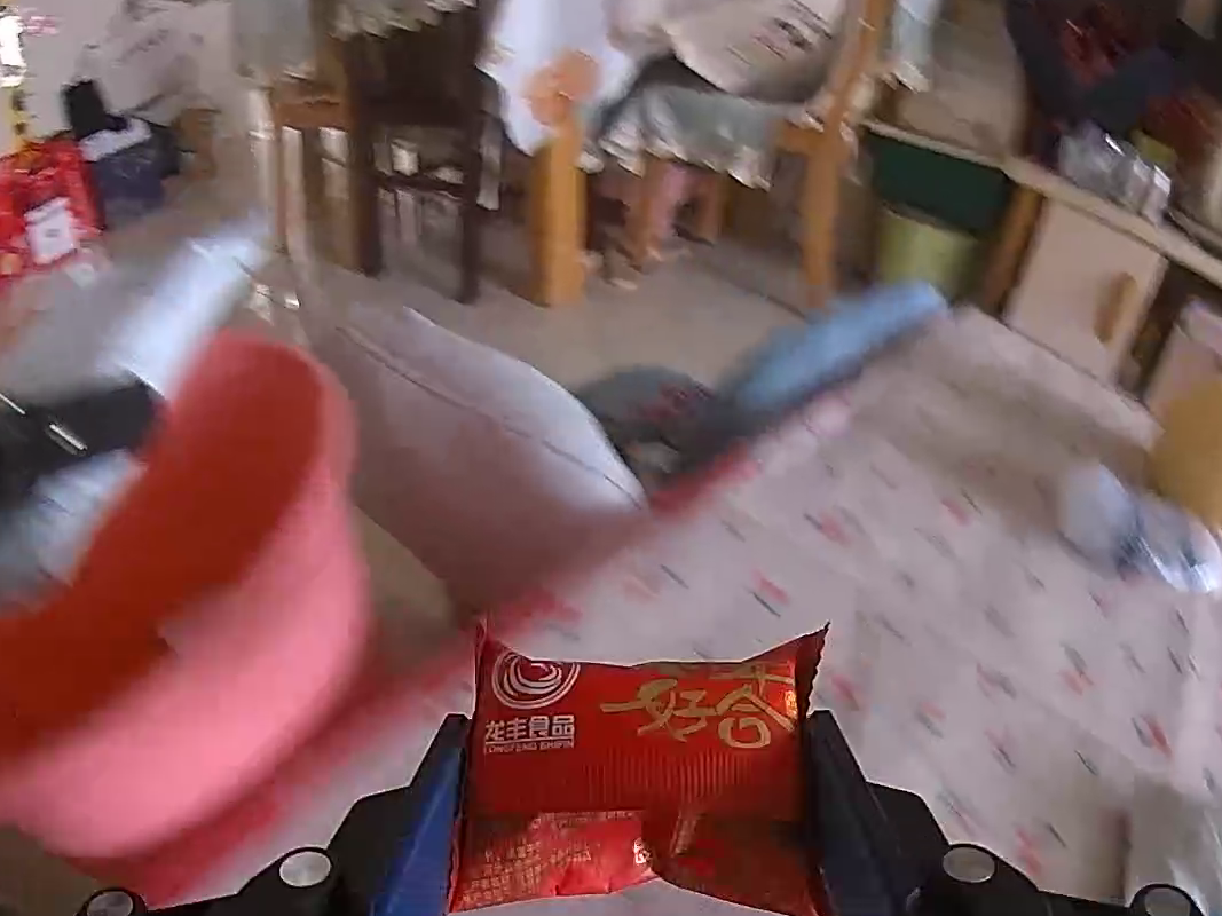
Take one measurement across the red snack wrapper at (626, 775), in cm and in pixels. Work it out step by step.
Physical span ~ 4.9 cm
Edges: (466, 775), (803, 775)
Span in the image = 803 - 466 = 337 px
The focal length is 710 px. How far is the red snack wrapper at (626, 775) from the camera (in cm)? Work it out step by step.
Depth = focal length * physical span / span in the image = 710 * 4.9 / 337 = 10.3 cm
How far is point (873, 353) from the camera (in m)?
0.369
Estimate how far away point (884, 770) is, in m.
0.193
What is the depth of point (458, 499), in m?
0.312
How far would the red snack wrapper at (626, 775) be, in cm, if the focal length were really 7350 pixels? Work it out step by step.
Depth = focal length * physical span / span in the image = 7350 * 4.9 / 337 = 106.9 cm
